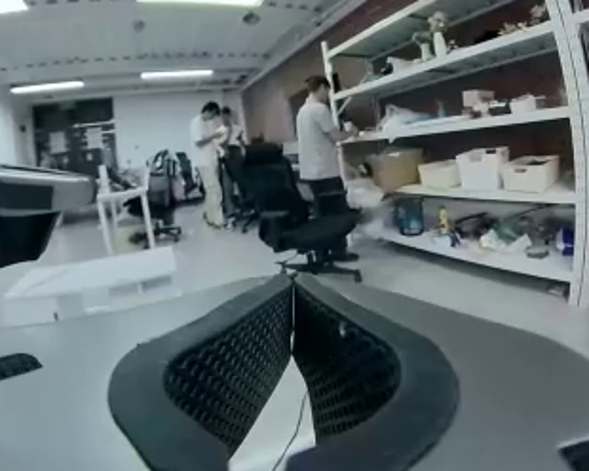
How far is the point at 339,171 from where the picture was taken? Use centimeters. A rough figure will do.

Somewhere near 259 centimeters.

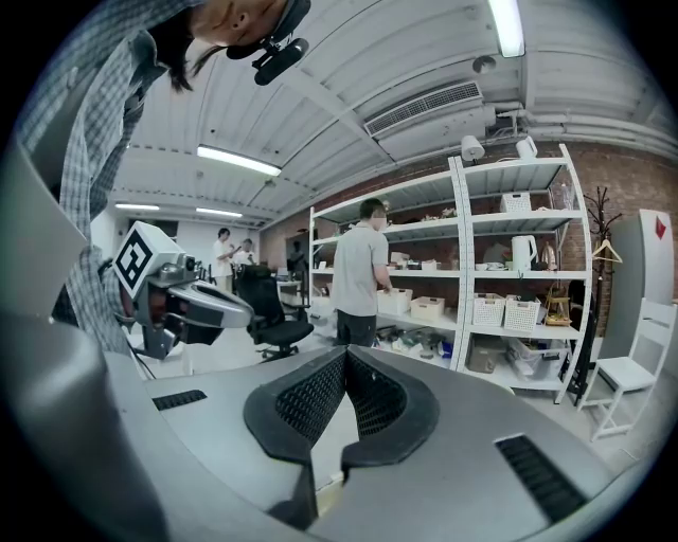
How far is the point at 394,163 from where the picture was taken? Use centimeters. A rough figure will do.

Somewhere near 196 centimeters.

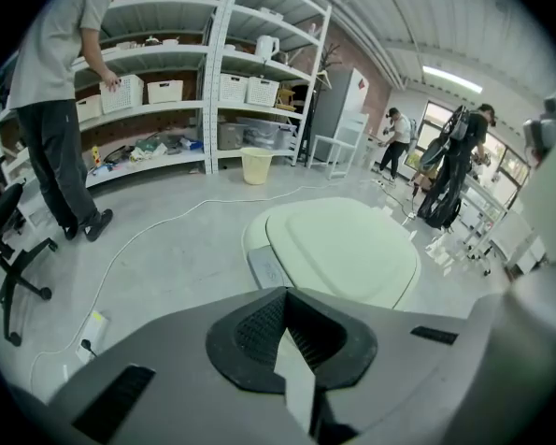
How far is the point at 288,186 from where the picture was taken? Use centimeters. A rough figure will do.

Somewhere near 122 centimeters.

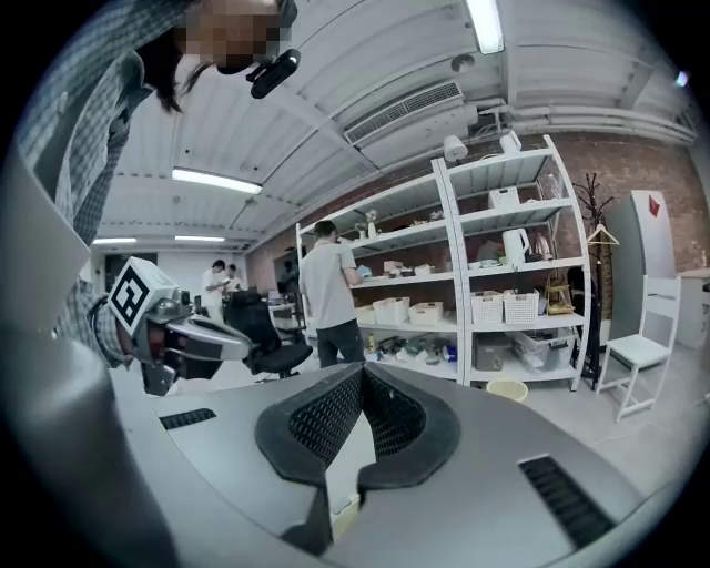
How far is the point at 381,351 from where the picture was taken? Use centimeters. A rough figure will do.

Somewhere near 189 centimeters.

